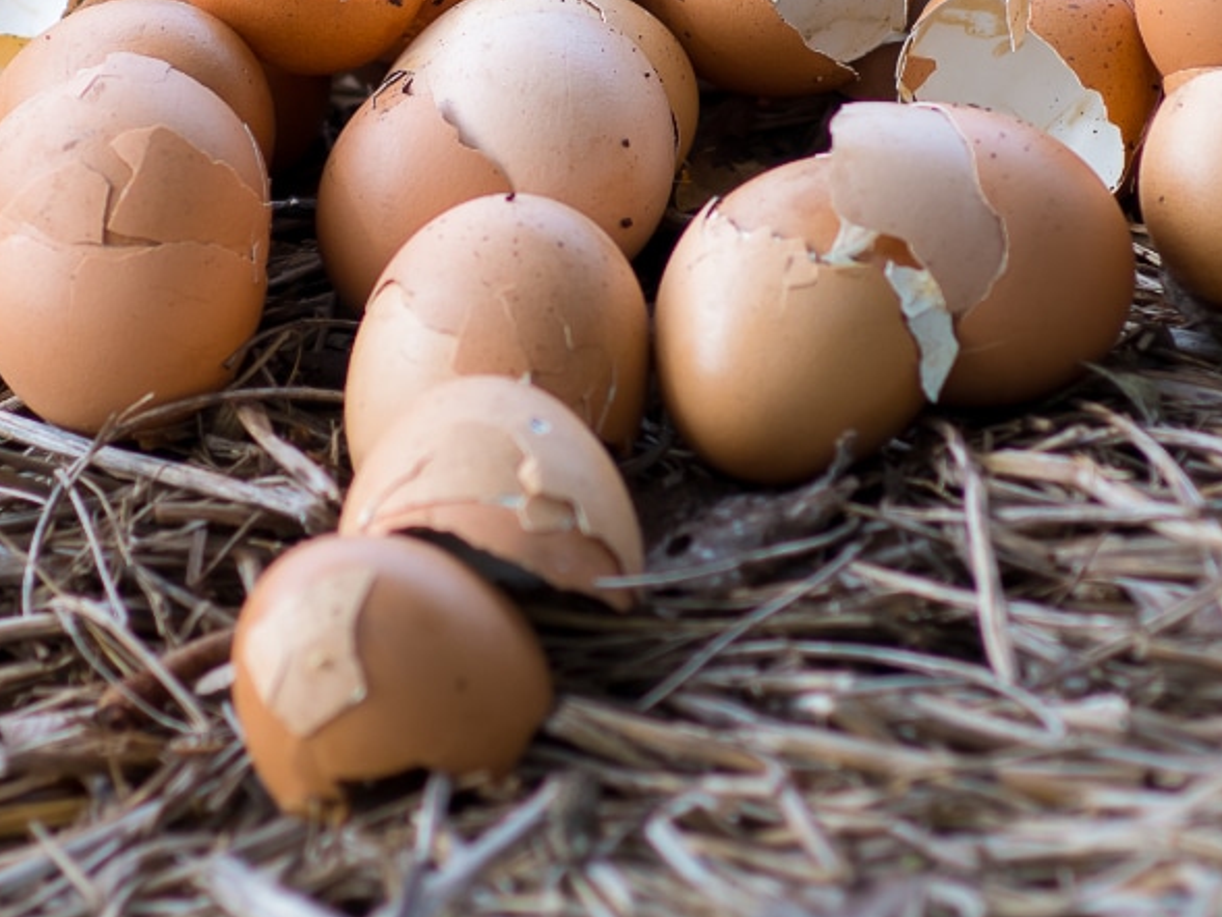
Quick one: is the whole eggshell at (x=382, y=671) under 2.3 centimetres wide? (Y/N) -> N
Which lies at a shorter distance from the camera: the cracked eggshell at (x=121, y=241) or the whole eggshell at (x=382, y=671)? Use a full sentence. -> Weighing the cracked eggshell at (x=121, y=241) against the whole eggshell at (x=382, y=671) for camera distance, the nearer is the whole eggshell.
